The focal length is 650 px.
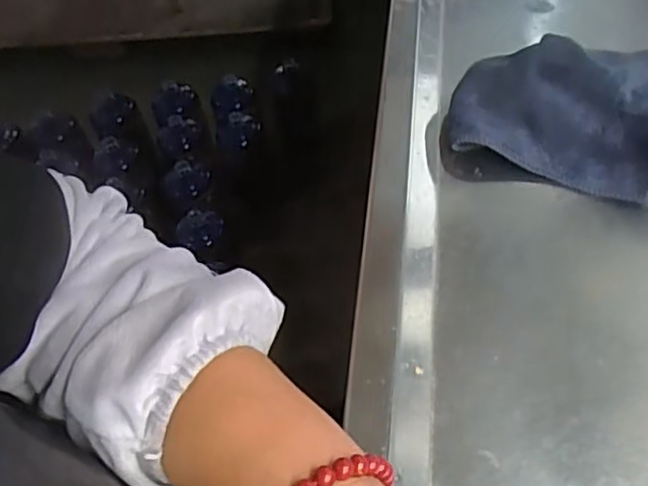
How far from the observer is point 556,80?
413mm

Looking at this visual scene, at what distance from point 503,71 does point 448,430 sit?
24.7 cm

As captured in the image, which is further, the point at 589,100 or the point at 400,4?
the point at 400,4

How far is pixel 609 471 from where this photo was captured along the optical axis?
0.304m

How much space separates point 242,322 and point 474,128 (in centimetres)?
22.1

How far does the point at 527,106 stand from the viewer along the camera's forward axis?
0.427 metres

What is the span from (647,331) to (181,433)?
0.827 feet

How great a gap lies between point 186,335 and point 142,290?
3.3 centimetres

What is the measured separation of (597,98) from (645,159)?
50 mm

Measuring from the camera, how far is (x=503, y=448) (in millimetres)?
314

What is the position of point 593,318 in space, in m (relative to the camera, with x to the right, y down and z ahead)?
(0.153, 0.043, 0.358)

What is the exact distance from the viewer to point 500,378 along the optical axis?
33.7cm

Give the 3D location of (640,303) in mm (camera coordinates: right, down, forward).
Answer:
(183, 35, 362)

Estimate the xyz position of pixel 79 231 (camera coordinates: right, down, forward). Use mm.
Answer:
(-111, -5, 310)

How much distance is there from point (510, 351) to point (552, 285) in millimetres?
54

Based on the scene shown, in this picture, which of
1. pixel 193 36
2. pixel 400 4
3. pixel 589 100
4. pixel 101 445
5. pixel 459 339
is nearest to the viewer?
pixel 101 445

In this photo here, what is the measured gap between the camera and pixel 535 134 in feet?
1.399

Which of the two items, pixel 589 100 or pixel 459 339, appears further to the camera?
pixel 589 100

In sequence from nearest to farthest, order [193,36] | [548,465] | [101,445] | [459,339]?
[101,445] → [548,465] → [459,339] → [193,36]

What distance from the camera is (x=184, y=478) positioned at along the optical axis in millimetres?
274

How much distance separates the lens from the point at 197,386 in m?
0.273

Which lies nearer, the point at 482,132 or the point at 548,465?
the point at 548,465

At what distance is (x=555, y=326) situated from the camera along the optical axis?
356mm
